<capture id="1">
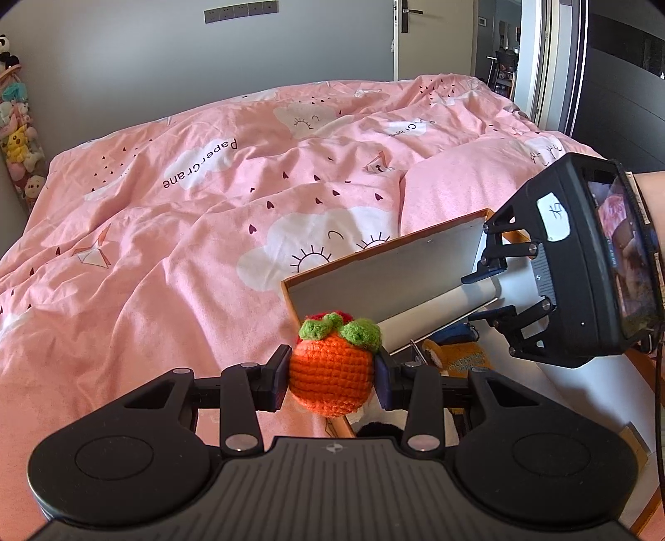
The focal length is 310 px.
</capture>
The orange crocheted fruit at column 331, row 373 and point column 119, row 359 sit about 22.3 cm from each other.
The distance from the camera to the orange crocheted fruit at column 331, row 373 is 11.7 cm.
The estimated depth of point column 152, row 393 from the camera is 7.8 cm.
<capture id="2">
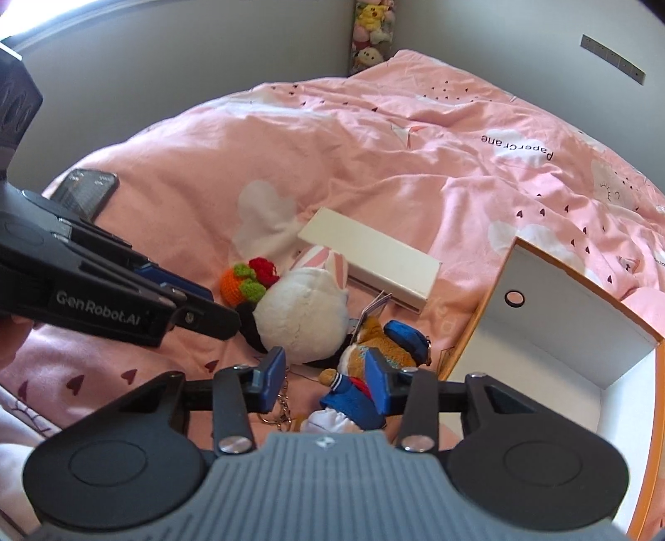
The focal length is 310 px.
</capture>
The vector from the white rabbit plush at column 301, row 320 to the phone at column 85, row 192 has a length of 23.0 cm.
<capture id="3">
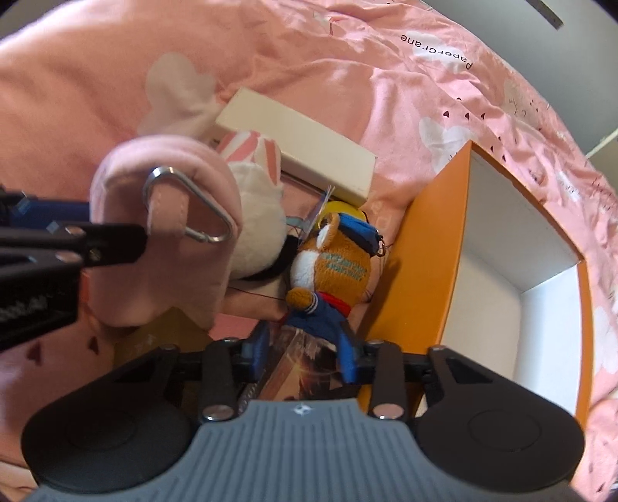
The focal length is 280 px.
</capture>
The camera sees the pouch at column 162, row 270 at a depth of 13.3 cm.
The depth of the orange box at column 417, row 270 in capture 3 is 20.2 cm.
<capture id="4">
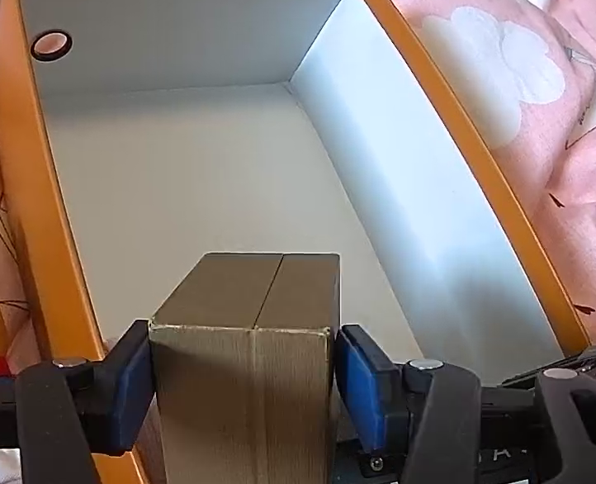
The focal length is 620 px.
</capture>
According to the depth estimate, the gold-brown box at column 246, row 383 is 13.1 cm from the camera.
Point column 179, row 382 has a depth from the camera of 13.2 cm.
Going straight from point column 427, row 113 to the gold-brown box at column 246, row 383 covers 25.0 cm.
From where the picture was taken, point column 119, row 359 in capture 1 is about 22.5 cm away.
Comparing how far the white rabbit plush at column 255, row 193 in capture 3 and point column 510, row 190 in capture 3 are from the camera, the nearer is the white rabbit plush at column 255, row 193 in capture 3.
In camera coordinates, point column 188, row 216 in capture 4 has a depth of 32.6 cm.
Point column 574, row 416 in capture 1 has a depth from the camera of 6.0 cm.
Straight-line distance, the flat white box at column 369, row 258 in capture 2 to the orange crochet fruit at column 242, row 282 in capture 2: 13.2 cm.
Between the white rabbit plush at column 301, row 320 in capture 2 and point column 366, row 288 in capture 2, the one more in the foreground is the white rabbit plush at column 301, row 320 in capture 2.
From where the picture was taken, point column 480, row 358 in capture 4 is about 34.7 cm away.
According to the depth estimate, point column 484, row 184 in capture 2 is 40.8 cm from the camera.
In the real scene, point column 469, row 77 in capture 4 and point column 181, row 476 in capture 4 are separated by 33.5 cm, point to point.
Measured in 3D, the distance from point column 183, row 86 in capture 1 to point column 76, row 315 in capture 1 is 129.9 cm.
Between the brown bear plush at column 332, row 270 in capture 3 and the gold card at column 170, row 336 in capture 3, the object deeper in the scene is the brown bear plush.
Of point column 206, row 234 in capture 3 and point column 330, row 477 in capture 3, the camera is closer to point column 330, row 477 in capture 3.
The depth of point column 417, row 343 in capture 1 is 23.1 cm.
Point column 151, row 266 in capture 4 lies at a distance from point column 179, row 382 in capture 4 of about 17.7 cm.
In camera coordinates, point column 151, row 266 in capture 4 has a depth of 30.1 cm.
